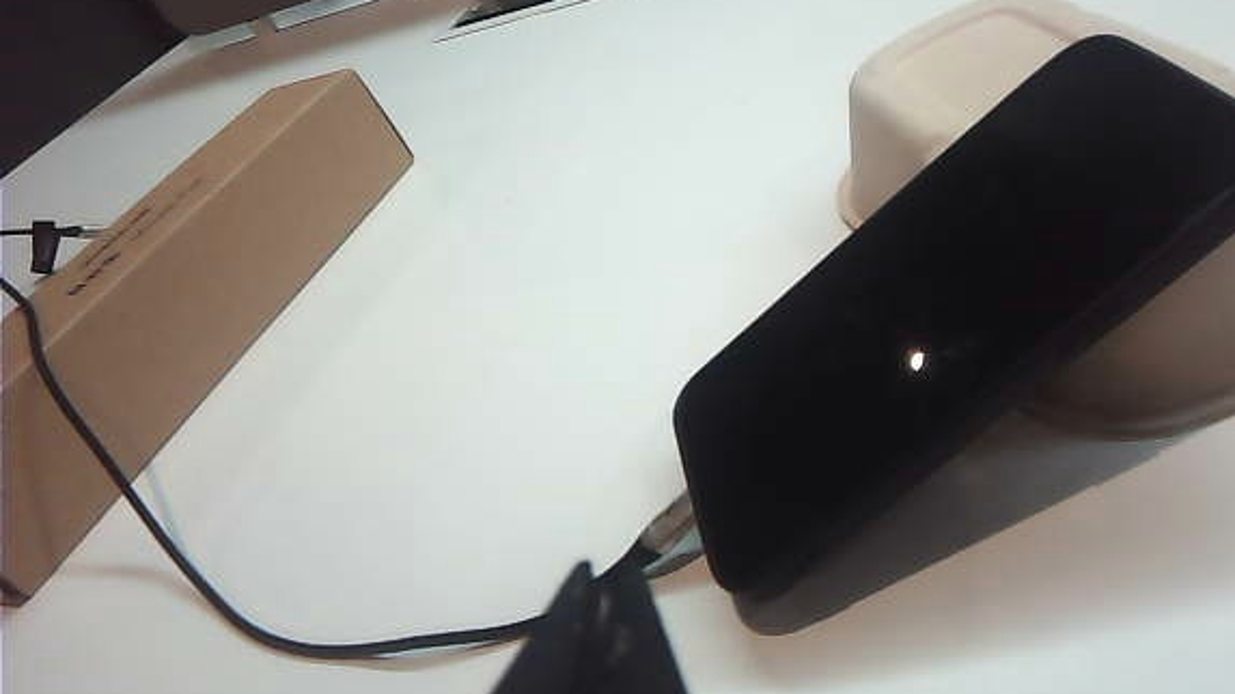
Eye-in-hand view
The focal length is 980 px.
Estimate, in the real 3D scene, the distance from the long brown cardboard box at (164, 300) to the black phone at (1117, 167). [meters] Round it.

0.40 m

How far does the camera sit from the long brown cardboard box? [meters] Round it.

0.44 m

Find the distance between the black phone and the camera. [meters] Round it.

0.23 m

